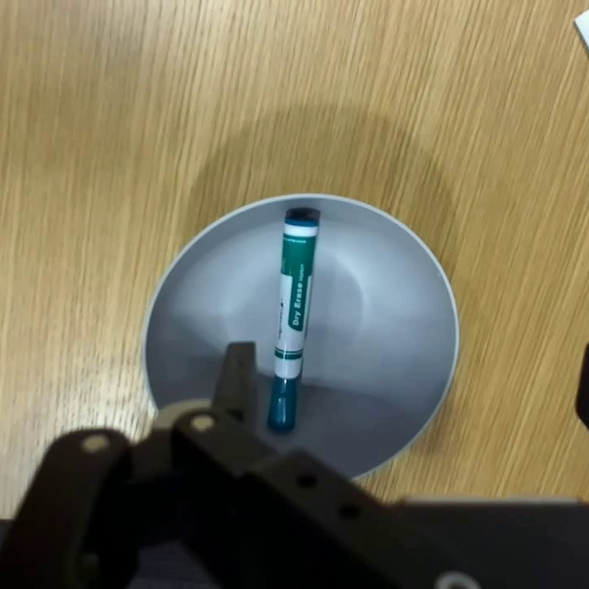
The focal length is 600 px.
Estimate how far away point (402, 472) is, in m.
0.42
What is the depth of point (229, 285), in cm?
35.8
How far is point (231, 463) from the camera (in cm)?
10.1
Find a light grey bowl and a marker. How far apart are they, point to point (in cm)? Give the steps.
Light grey bowl: pixel (380, 354), depth: about 37.2 cm
Marker: pixel (303, 218), depth: about 33.3 cm
Gap in the image plane: about 9.3 cm
Depth gap = 37.2 - 33.3 = 3.9 cm
Total distance = sqrt(gap in the image plane^2 + depth gap^2) = sqrt(9.3^2 + 3.9^2) = 10.1 cm
